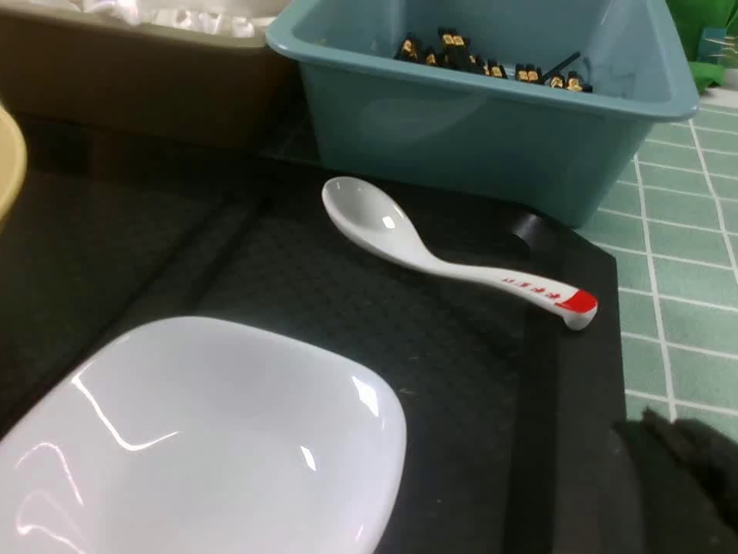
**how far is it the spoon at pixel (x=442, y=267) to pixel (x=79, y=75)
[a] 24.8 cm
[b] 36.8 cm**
a

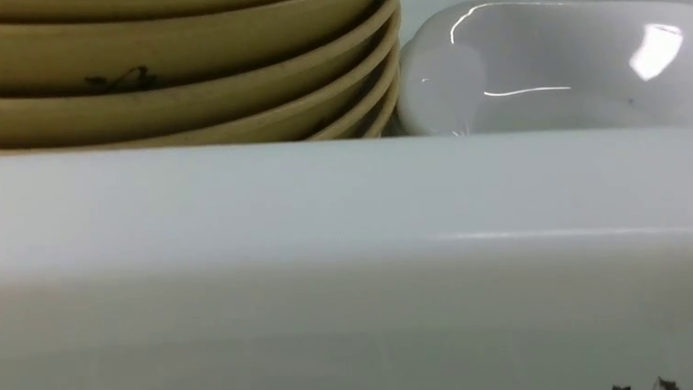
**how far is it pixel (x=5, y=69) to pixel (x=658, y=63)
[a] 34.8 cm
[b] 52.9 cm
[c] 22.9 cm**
c

